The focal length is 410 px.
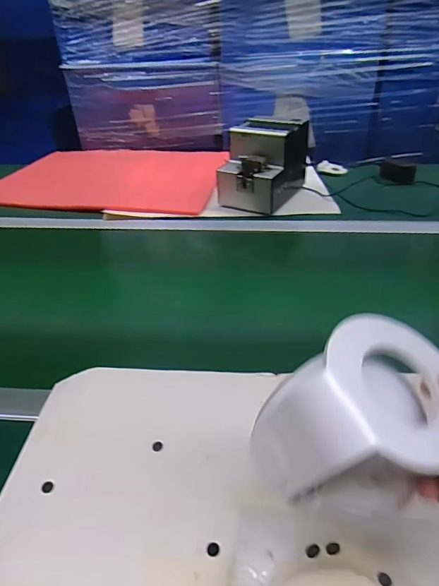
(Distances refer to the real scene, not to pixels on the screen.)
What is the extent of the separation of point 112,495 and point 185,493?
0.213 ft

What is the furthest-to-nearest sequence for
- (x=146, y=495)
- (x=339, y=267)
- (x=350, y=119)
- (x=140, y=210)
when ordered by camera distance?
(x=339, y=267)
(x=350, y=119)
(x=140, y=210)
(x=146, y=495)

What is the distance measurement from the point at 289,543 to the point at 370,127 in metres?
1.109

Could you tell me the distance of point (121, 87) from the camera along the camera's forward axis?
3.609 feet

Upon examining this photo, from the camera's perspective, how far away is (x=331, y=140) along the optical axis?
114.3 centimetres

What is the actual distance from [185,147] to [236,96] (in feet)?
0.641

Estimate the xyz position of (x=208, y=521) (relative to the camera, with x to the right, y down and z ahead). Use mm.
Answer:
(-9, 191, 344)

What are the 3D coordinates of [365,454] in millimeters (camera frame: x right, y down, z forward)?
(69, 76, 194)

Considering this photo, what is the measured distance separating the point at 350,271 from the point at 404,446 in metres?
1.175

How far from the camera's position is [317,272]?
137.6 cm

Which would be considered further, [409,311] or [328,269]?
[328,269]

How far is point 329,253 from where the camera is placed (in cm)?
134.1

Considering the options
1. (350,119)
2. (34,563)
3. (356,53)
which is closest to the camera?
(34,563)

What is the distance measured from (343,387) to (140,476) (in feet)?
0.823

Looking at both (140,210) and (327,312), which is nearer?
(140,210)

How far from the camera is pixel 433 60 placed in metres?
1.031

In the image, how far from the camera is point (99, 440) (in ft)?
1.338

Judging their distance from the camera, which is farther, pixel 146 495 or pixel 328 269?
pixel 328 269

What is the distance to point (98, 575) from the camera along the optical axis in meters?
0.313

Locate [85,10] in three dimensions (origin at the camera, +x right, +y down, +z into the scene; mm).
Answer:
(-330, -695, 1014)

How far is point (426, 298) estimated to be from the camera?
114.4cm

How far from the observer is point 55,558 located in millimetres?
323

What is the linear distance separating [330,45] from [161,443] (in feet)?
3.321
